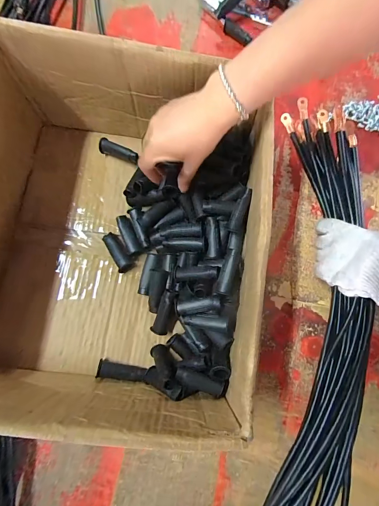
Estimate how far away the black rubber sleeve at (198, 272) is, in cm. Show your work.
Endpoints: (174, 274), (217, 272)
Actual span ≈ 5.9 cm
Span in pixels = √((217 − 174)² + (274 − 272)²) = 43 px
Focal length ≈ 280 px
Distance from the camera = focal length × actual span ÷ span in pixels = 280 × 5.9 ÷ 43 = 38.4 cm
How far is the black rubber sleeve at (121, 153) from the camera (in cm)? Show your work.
Endpoints: (98, 143), (138, 161)
Actual span ≈ 6.6 cm
Span in pixels = √((138 − 98)² + (161 − 143)²) = 44 px
Distance from the camera = focal length × actual span ÷ span in pixels = 280 × 6.6 ÷ 44 = 42.0 cm
